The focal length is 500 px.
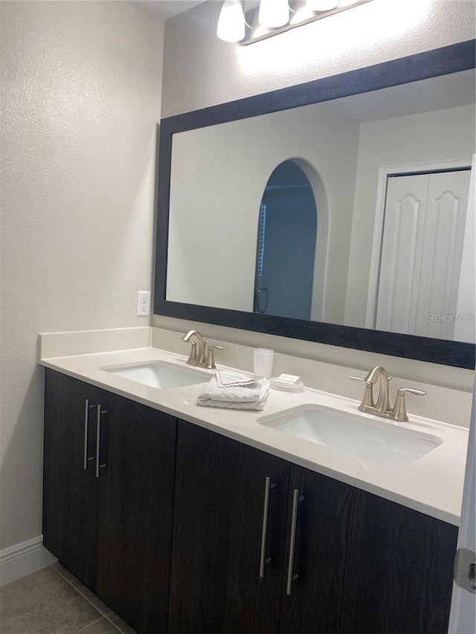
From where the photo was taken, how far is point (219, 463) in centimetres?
136

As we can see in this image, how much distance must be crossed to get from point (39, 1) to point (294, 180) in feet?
3.86

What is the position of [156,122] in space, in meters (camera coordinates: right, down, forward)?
(-0.38, -0.91, 2.33)

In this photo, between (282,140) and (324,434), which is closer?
(324,434)

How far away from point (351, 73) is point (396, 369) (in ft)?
3.25

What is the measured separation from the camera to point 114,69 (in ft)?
7.02

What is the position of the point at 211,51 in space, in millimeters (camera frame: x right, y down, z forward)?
(-113, -1134, 2129)

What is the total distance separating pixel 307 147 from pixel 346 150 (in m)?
0.18

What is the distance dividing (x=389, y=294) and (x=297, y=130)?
2.36 ft

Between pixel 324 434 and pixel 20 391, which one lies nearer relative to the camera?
pixel 324 434

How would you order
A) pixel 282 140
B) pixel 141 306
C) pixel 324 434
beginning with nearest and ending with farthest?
pixel 324 434, pixel 282 140, pixel 141 306

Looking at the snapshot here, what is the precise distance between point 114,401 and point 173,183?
3.58 ft

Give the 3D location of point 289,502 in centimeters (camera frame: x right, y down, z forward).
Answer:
(12, 44, 119)

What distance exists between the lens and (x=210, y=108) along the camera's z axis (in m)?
2.12

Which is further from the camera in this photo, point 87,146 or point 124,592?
point 87,146

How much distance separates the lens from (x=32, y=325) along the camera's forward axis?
6.57 feet

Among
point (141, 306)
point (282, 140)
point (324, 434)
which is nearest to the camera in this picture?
point (324, 434)

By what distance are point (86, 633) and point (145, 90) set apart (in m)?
2.22

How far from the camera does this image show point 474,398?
550 mm

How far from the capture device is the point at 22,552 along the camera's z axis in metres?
2.06

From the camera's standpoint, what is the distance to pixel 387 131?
1.58 metres

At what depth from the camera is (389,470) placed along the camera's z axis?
43.3 inches

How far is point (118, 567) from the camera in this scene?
5.67ft
